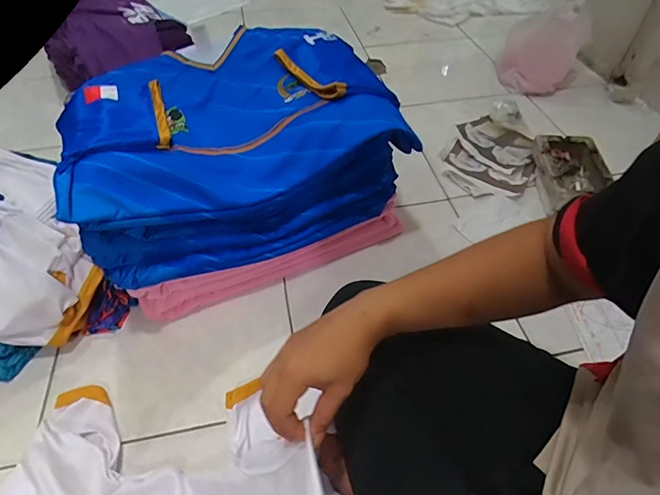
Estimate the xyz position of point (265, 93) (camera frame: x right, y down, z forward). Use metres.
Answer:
(-0.116, -0.276, 0.740)

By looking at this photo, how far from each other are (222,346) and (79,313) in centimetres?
25.2

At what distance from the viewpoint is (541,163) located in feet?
3.228

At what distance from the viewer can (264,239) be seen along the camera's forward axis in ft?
2.356

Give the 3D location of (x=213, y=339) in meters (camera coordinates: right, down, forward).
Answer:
(-0.202, 0.159, 0.714)

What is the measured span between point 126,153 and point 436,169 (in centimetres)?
69.3

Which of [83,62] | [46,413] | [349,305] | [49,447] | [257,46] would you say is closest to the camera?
[349,305]

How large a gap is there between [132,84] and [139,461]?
0.633 metres

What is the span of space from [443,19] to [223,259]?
1663 mm

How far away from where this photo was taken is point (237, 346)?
2.321 feet

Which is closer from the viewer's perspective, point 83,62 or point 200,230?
point 200,230

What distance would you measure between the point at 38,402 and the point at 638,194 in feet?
2.761

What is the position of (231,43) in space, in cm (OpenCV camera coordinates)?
(-18.6, -38.7, 78.1)

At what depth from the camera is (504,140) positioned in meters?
1.134

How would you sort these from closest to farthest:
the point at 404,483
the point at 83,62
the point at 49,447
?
the point at 404,483 < the point at 49,447 < the point at 83,62

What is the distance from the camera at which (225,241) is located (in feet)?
2.250

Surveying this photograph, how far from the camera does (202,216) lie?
0.648 metres

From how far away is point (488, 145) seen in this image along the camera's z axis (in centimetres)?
110.6

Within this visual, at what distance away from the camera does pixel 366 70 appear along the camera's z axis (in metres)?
0.804

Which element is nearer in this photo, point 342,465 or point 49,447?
point 342,465

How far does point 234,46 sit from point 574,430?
31.56 inches

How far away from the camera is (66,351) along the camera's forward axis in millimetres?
718

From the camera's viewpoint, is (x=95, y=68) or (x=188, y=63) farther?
(x=95, y=68)
